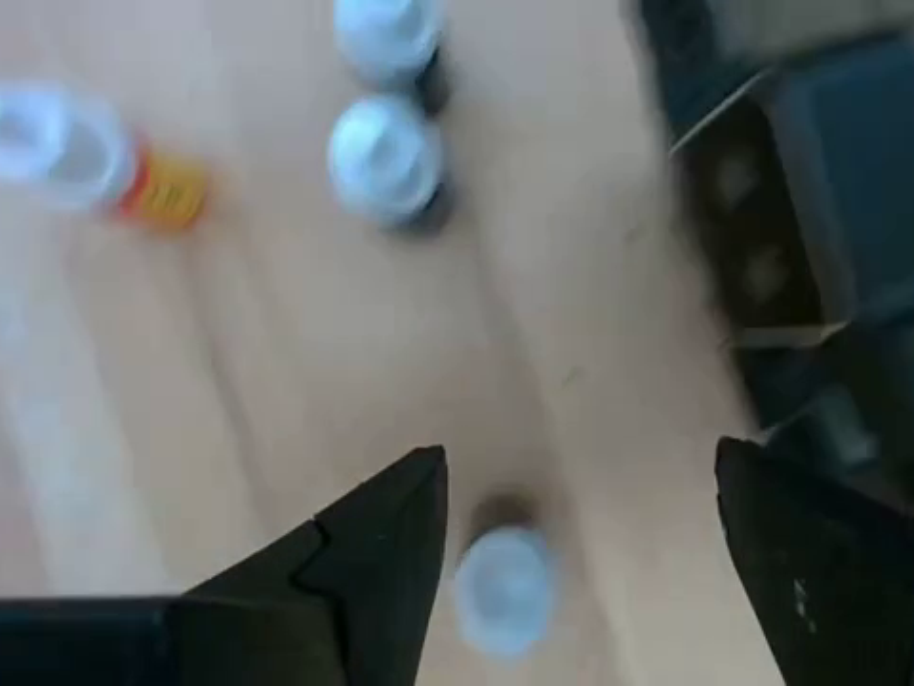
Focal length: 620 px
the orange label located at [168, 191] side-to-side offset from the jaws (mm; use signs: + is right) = -81
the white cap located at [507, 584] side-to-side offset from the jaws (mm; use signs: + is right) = -12
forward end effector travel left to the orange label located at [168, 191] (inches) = 1.2
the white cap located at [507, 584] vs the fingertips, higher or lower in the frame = lower
